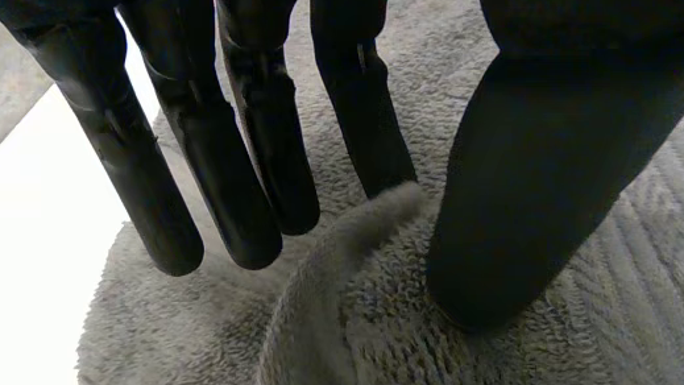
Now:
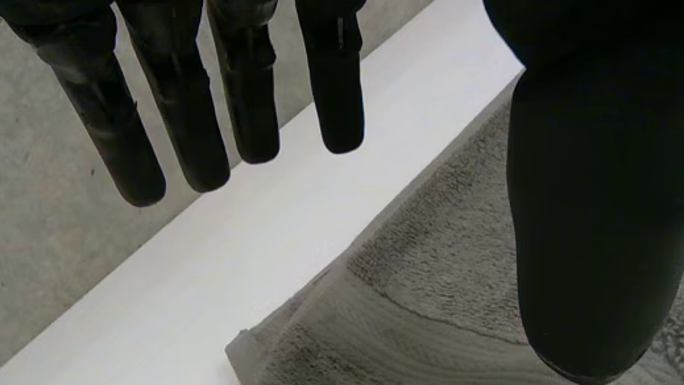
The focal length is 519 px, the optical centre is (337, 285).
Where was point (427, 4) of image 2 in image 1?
out of view
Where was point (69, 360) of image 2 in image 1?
out of view
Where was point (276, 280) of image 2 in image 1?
[92, 177]
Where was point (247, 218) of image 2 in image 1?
[69, 125]
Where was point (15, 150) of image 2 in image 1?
out of view
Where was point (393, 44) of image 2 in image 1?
out of view
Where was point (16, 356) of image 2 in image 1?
out of view
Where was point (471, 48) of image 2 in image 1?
out of view
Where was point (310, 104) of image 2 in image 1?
out of view
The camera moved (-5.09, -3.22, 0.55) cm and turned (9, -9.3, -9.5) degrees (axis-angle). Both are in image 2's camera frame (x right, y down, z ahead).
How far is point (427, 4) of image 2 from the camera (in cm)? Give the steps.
Match in image 1: out of view, so can't triangulate
Estimated depth ≈ 74.4 cm
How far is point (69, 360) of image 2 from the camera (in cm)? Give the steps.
Match in image 1: out of view, so can't triangulate
Estimated depth ≈ 47.0 cm
